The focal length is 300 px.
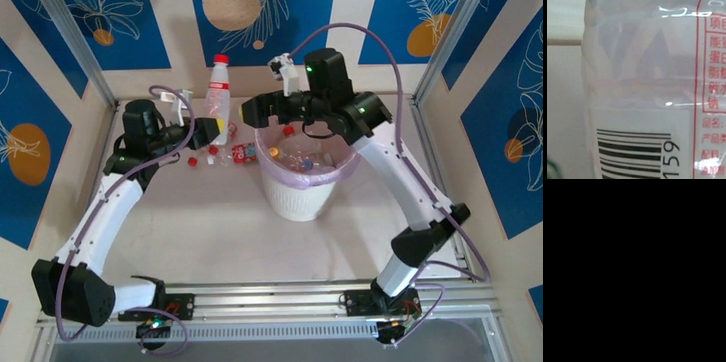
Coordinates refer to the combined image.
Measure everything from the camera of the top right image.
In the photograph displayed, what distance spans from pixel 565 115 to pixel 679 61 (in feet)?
1.604

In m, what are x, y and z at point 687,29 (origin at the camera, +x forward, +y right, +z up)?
(0.053, 0.009, 0.011)

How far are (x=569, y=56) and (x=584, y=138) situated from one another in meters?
0.200

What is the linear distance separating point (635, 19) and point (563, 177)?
1.394 ft

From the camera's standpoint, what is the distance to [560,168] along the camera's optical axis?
1.474 ft

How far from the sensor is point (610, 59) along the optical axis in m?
0.062

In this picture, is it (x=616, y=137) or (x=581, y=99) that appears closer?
(x=616, y=137)

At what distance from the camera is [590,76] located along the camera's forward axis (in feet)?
0.219

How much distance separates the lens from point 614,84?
6.1 cm

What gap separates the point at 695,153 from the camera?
52 millimetres

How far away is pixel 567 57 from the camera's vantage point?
2.054 feet

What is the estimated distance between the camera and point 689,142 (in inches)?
2.05

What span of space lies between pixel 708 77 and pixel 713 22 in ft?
0.033

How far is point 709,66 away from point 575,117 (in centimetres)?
49.5

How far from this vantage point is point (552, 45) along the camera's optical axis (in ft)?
2.137

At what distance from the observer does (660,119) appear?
0.053 meters

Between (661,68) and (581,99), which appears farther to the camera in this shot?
(581,99)

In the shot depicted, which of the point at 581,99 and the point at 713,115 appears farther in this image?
the point at 581,99

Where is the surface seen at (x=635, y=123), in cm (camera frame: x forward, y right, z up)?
(5.6, 0.0, -0.6)

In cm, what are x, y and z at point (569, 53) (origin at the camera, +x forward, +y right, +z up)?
(63.6, -13.8, 7.4)

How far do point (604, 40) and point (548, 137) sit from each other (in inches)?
17.41
